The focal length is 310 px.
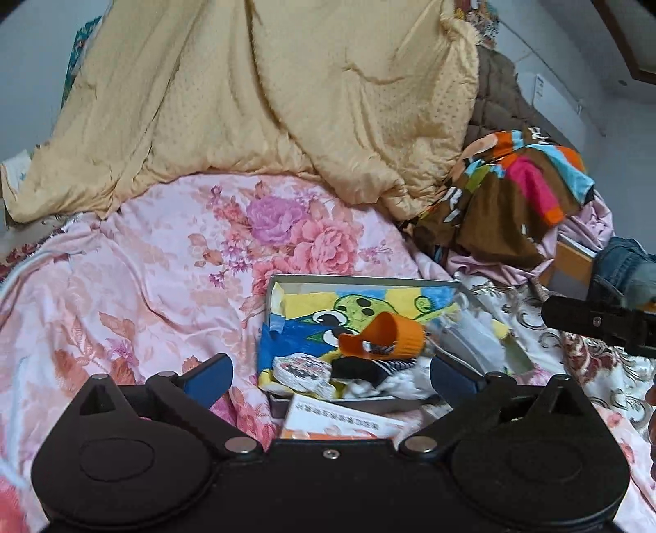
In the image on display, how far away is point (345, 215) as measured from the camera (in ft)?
2.156

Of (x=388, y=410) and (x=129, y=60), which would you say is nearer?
(x=388, y=410)

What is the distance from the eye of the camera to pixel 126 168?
0.501 metres

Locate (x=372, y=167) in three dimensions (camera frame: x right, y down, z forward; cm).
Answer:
(9.0, -25.6, 64.5)

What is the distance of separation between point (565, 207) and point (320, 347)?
614 millimetres

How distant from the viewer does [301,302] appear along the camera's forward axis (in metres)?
0.479

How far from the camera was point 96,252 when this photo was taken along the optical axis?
0.962 feet

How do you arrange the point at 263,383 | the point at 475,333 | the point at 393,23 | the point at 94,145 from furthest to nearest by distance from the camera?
the point at 393,23
the point at 94,145
the point at 475,333
the point at 263,383

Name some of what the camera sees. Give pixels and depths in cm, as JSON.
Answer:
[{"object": "orange-cuffed striped sock", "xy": [390, 335], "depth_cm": 29.1}, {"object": "round patterned cloth", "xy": [302, 369], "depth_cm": 30.8}, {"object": "yellow quilt", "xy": [267, 102], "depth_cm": 68.9}, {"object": "yellow-edged white cloth", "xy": [487, 335], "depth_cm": 34.0}, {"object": "shallow grey box", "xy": [361, 280], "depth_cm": 51.7}, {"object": "striped brown garment", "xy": [516, 192], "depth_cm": 54.6}]

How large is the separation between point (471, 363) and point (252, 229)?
431 millimetres

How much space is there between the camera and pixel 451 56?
63.4cm

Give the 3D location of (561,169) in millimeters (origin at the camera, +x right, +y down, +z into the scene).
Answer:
(538, -267, 533)

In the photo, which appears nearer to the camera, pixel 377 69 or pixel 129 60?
pixel 129 60

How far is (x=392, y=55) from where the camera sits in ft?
2.602

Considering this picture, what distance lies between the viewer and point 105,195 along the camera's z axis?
1.519ft

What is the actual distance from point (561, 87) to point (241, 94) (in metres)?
2.113

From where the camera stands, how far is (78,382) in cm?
17.6

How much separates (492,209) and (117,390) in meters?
0.676
